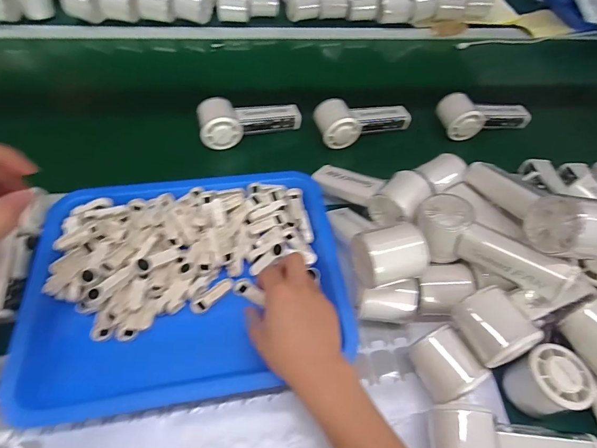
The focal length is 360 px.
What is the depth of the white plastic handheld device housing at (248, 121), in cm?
55.3
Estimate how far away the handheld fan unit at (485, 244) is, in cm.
37.1
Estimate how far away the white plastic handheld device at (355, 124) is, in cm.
57.5
